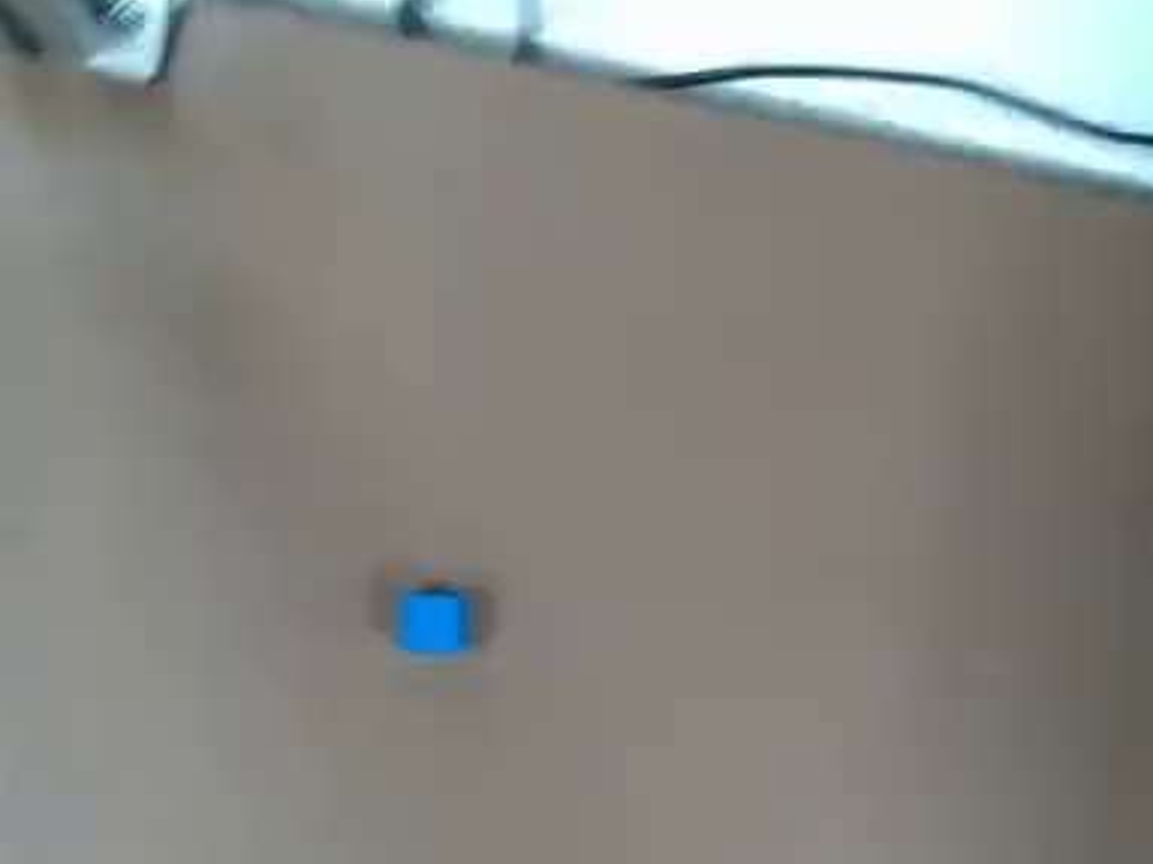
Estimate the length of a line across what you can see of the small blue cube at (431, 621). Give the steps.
Real span: about 2.7 cm
Edge pixels: (395, 621), (471, 621)
Span in pixels = 471 - 395 = 76 px
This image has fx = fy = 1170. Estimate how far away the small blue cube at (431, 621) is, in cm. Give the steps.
Distance = focal length * real span / span in pixels = 1170 * 2.7 / 76 = 41.6 cm
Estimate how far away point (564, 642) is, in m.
0.441
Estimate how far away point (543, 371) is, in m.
0.439
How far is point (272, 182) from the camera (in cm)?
42.9
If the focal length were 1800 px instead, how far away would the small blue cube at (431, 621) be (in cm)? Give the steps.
Distance = focal length * real span / span in pixels = 1800 * 2.7 / 76 = 63.9 cm
